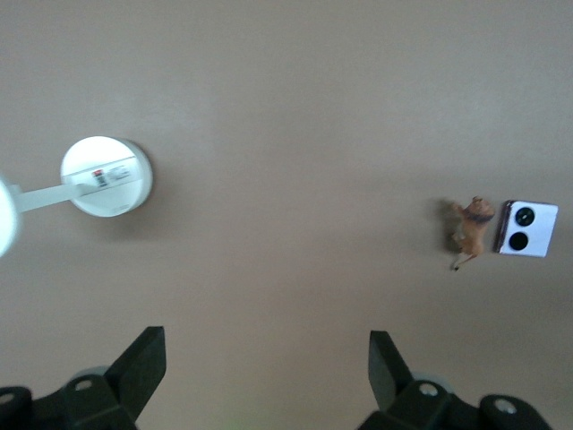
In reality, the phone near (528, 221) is 8.3 cm wide.
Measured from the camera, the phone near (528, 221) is 54.1 cm away.
